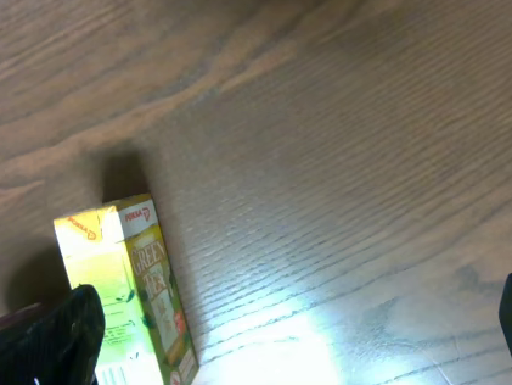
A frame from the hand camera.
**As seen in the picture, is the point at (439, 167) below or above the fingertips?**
above

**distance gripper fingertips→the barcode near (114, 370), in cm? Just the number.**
18.5

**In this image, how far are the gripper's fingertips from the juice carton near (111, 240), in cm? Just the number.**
16.3

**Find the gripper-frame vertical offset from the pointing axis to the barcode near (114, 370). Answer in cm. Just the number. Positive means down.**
12.8

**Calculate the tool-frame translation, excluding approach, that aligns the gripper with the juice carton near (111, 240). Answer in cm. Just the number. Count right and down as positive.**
(-10.3, 5.7)

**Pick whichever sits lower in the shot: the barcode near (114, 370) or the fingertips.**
the barcode near (114, 370)

